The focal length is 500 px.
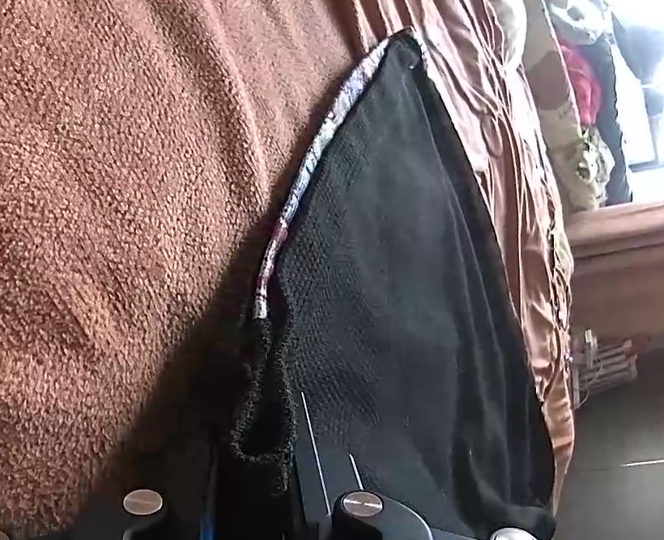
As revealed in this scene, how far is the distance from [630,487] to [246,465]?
79.30 inches

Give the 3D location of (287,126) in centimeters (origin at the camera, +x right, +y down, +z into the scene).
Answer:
(-1.6, -5.4, 18.0)

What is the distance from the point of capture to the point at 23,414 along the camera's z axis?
71 mm

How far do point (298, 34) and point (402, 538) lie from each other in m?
0.20

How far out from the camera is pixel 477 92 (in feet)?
1.93

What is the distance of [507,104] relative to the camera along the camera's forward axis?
2.706 feet

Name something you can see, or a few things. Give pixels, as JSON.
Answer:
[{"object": "pants", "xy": [396, 266]}, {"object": "patterned lining strip", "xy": [341, 107]}]

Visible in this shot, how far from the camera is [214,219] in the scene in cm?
13.4

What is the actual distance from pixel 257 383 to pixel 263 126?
0.304 feet

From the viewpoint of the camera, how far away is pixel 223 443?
0.10 m

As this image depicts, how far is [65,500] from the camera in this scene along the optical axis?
0.250ft

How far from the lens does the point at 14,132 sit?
3.06 inches

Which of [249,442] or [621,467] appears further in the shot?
[621,467]

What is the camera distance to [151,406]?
10.0 centimetres

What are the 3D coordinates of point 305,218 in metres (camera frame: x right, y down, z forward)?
(-0.008, -0.016, 0.157)

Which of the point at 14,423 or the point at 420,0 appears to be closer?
the point at 14,423

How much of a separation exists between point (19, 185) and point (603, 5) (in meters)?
2.33

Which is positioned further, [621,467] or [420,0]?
[621,467]
